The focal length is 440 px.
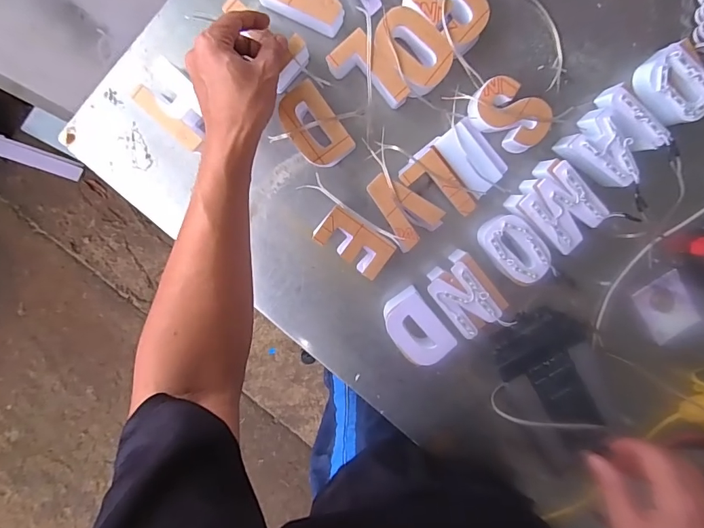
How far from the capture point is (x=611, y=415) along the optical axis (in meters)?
0.53

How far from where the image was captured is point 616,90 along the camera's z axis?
0.46 m

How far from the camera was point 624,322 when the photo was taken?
53.3cm

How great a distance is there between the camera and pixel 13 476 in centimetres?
147.0

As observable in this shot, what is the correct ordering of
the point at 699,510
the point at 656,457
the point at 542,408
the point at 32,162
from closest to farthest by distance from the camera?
1. the point at 699,510
2. the point at 656,457
3. the point at 542,408
4. the point at 32,162

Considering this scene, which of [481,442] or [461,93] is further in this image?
[481,442]

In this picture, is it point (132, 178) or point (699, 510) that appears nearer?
point (699, 510)

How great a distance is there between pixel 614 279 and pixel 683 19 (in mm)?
323

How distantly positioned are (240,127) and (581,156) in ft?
1.18

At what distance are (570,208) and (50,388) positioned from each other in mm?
1544

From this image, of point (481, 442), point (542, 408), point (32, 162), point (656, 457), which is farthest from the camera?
point (32, 162)

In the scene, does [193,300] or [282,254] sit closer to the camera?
[193,300]

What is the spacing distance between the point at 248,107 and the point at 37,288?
1279 millimetres

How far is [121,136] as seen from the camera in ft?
1.71

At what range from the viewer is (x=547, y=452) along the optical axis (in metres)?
0.53

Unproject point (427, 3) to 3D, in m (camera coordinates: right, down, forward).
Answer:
(0.078, -0.268, 0.445)

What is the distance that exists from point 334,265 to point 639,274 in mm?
383

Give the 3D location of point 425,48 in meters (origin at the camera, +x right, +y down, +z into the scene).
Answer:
(0.078, -0.228, 0.457)

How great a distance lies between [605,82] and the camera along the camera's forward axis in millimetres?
496

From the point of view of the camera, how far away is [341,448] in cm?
63.4

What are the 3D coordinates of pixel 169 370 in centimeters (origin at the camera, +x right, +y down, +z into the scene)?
(-13.4, 7.9, 33.3)

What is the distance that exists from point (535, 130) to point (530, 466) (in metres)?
0.44

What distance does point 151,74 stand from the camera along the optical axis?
0.48 m
